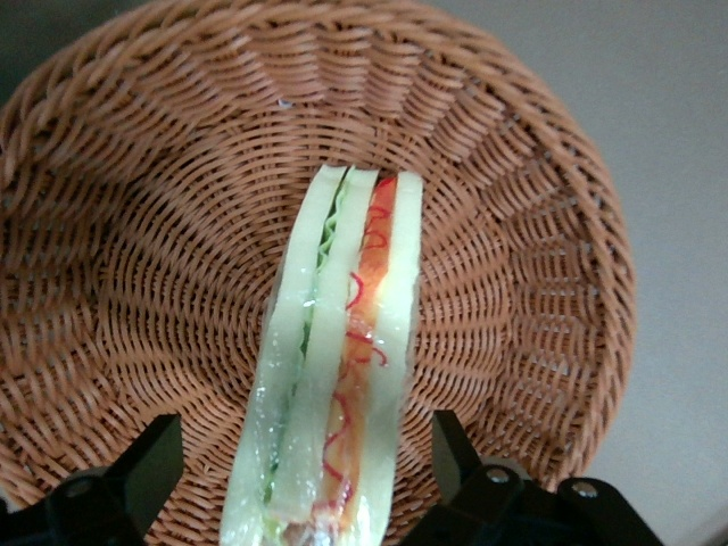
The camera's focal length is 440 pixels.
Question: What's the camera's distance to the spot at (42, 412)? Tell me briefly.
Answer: Estimated at 20.2 cm.

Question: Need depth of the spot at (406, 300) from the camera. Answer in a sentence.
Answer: It's roughly 16.4 cm from the lens.

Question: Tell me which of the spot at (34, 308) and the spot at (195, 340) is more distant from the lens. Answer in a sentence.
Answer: The spot at (195, 340) is further away.

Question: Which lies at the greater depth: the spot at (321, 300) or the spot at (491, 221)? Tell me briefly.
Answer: Farther: the spot at (491, 221)

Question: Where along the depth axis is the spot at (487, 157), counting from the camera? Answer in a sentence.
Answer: That's 20.0 cm.

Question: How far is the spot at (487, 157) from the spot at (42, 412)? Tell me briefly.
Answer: Looks like 23.5 cm.

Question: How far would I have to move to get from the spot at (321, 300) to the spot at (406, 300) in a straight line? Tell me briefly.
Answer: Best guess: 3.2 cm.

